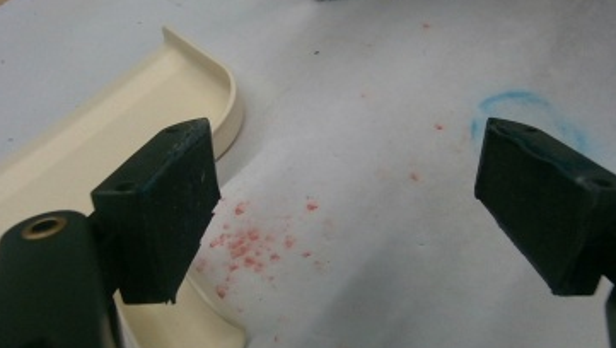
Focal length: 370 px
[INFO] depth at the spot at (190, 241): 4 inches
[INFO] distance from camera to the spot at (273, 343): 5 inches
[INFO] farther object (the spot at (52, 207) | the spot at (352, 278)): The spot at (52, 207)
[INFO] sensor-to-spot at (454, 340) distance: 5 inches
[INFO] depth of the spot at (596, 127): 6 inches
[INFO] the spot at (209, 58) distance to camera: 8 inches
